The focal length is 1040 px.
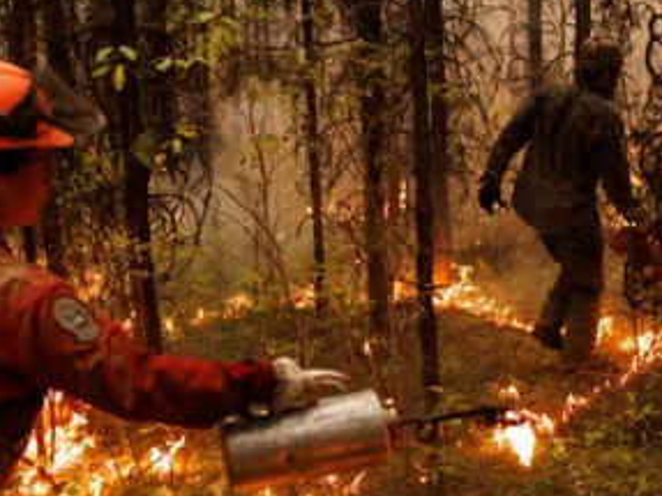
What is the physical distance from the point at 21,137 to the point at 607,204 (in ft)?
18.7

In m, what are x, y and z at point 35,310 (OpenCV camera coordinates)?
(-0.83, 0.18, 3.02)

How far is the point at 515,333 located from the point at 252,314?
8.57 feet

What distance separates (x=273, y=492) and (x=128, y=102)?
270cm

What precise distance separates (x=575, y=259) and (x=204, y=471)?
11.3ft

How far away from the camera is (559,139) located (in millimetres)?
7999

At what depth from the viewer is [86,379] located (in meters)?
2.99

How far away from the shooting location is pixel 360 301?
690 centimetres

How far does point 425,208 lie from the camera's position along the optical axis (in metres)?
6.27

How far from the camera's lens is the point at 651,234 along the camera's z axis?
6.71 m

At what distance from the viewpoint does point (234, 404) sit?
3.06 meters

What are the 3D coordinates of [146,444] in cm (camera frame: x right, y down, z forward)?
(-127, 136, 730)

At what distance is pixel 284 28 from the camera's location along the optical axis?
11430mm

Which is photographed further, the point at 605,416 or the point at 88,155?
the point at 605,416

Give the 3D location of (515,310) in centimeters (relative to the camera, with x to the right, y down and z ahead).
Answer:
(203, 68, 1121)

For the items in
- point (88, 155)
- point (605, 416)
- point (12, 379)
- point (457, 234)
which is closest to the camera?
point (12, 379)

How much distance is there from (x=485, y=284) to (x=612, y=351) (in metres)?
3.98

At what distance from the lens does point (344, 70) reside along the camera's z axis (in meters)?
6.45

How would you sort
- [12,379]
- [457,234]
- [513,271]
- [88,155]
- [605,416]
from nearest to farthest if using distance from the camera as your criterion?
[12,379] < [88,155] < [605,416] < [513,271] < [457,234]

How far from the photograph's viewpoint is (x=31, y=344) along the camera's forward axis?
304cm

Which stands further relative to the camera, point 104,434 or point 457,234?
point 457,234

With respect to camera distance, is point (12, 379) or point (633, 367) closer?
point (12, 379)

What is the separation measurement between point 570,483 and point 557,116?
3.05 meters
